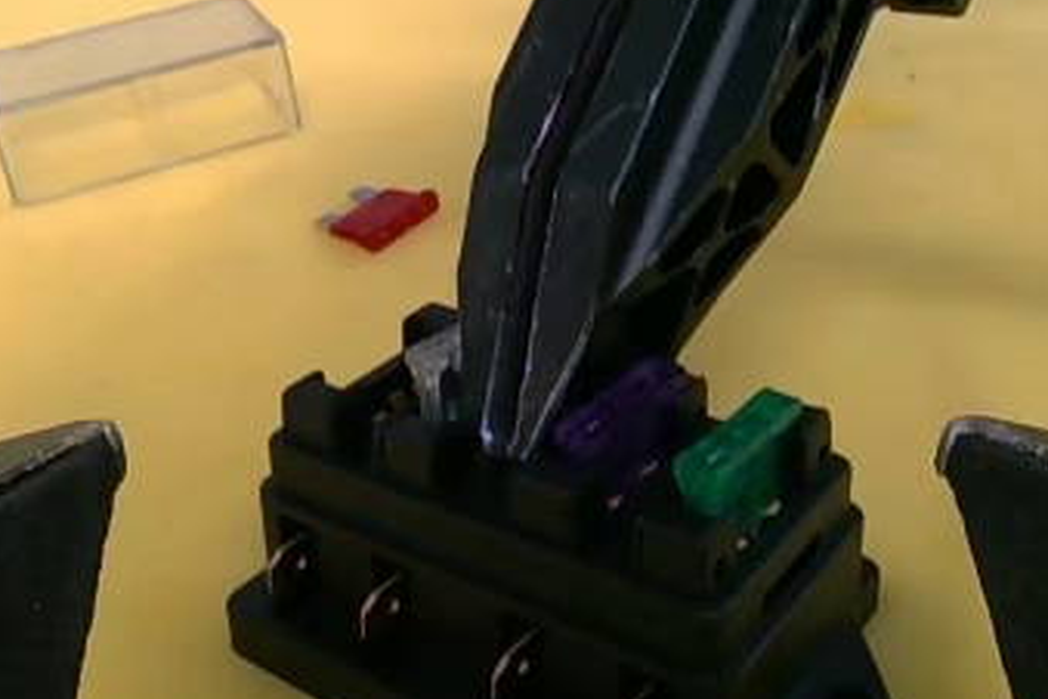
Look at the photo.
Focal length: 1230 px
which is wider irl, the green fuse at <740, 456> or the cover at <137, 94>?

cover

In the picture, is the green fuse at <740, 456> further left or further right than the box at <564, 589>?

right

Someone wants to drag the cover at <137, 94> to the green fuse at <740, 456>. Do they drag it right or left in the picture?

right

Seen from the camera, does the red fuse at <378, 214> have to move closer or farther to get over to the green fuse at <740, 456>?

closer

Horizontally in the image, is the cover at <137, 94> on the left or the right of the red fuse at <378, 214>?

left

With the box at <564, 589> as the destination, does the cover at <137, 94> travel closer to the camera or farther from the camera?

closer

Picture-wise, does getting the red fuse at <378, 214> to the green fuse at <740, 456> require moving it down or up?

down

in the picture, is the cover at <137, 94> down or up relative to the red fuse at <378, 214>?

up

